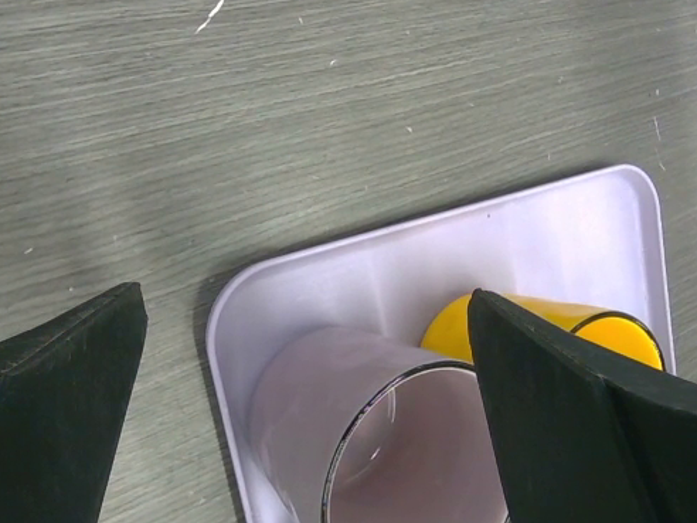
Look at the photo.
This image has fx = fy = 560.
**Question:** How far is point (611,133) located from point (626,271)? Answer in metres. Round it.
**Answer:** 0.09m

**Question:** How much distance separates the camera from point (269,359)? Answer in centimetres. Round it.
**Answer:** 26cm

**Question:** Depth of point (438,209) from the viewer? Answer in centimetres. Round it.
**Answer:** 30cm

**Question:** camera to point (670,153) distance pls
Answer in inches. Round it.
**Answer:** 16in

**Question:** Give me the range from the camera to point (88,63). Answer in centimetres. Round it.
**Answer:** 21cm

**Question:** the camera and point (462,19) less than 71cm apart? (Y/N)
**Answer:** Y

